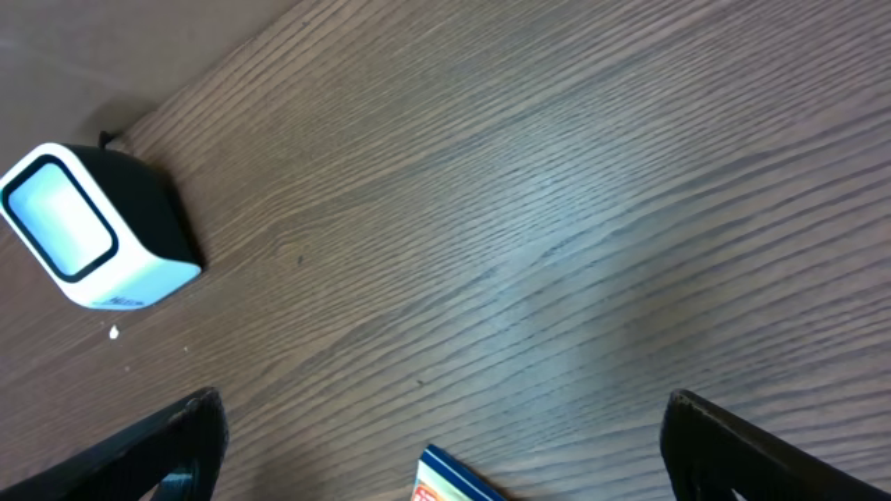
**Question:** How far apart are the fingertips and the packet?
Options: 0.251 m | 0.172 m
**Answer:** 0.251 m

